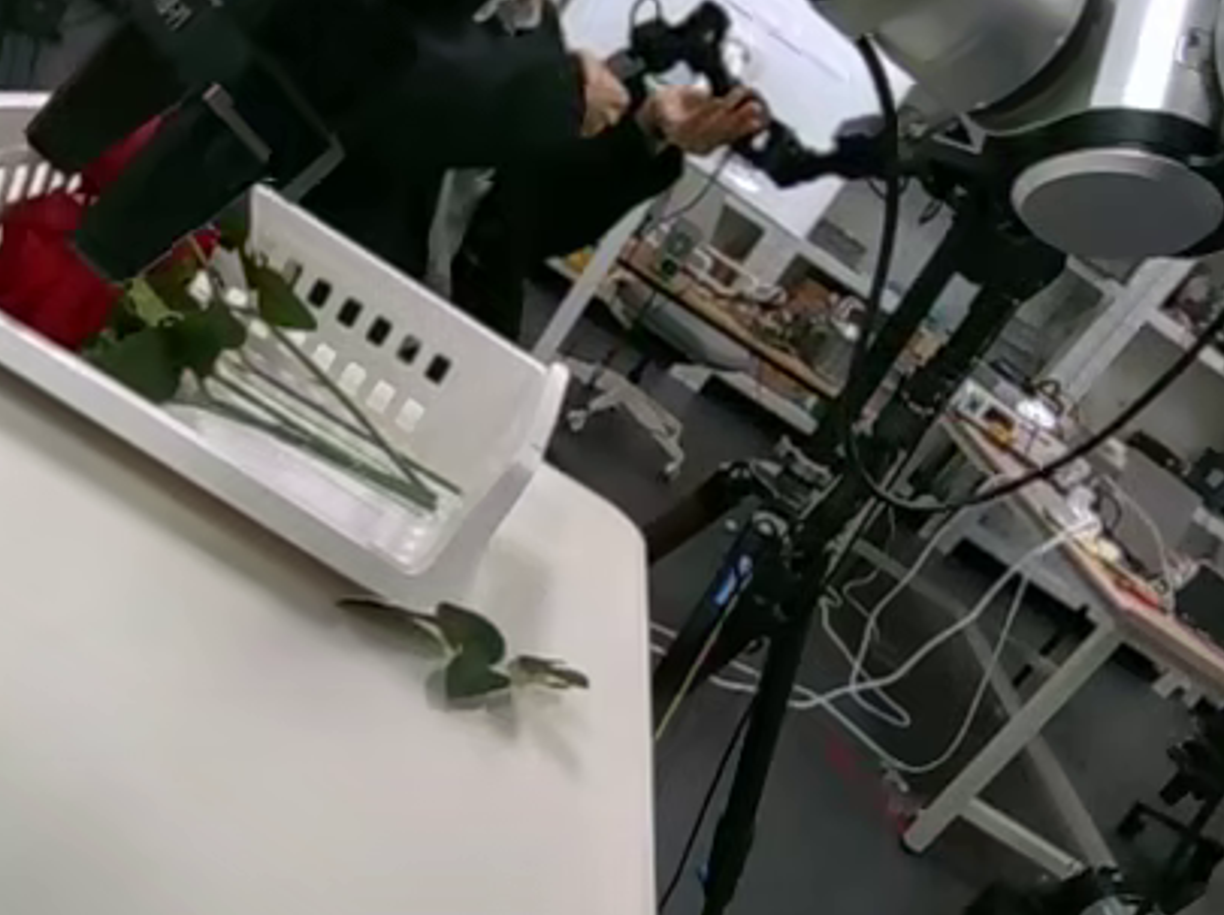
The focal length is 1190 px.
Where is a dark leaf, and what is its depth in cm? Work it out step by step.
Position in the image: (276, 303)
Edge pixels: (242, 263), (301, 332)
Apparent span = √((301 − 242)² + (332 − 263)²) = 91 px
Physical span ≈ 6.3 cm
Depth = focal length × physical span / apparent span = 1190 × 6.3 / 91 = 82.4 cm
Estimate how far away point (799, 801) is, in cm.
267.1
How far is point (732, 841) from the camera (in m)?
1.545
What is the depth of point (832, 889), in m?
2.408
